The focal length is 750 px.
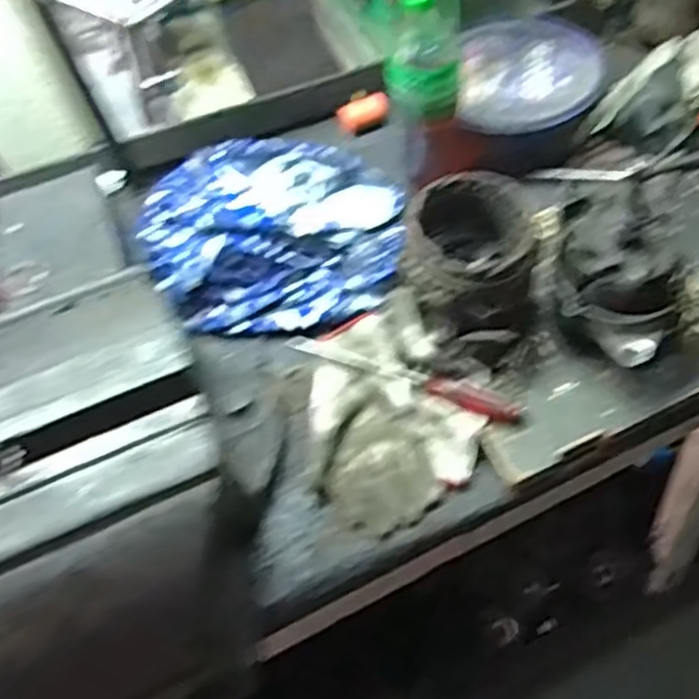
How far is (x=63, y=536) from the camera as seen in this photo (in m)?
0.462

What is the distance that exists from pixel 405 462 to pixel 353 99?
1.708 ft

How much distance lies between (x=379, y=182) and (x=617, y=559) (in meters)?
0.780

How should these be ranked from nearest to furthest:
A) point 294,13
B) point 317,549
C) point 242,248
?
1. point 317,549
2. point 242,248
3. point 294,13

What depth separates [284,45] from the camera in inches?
83.62

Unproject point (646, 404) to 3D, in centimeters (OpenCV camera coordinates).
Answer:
(28.6, 5.3, 69.7)

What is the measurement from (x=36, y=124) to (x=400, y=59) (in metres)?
0.500

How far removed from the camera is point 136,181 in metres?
1.002

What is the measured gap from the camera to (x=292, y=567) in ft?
2.308

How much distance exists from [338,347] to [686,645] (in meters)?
1.073

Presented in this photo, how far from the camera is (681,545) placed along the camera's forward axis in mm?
1196

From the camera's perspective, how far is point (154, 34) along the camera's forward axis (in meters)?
1.294

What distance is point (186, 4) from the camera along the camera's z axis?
1.262 m

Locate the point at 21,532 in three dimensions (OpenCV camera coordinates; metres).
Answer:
(-0.175, 0.097, 0.464)

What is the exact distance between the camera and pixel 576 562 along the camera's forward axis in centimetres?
124.6

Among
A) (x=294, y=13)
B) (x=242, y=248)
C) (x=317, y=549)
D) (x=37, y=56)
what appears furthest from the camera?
(x=294, y=13)

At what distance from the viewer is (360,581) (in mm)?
711

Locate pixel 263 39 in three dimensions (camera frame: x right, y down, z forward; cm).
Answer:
(-23.8, -87.4, 209.0)

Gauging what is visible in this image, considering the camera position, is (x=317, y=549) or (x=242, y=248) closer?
(x=317, y=549)

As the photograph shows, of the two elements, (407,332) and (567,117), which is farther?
(567,117)

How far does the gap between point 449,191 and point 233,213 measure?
235 millimetres

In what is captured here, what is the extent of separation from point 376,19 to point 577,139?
0.494 metres
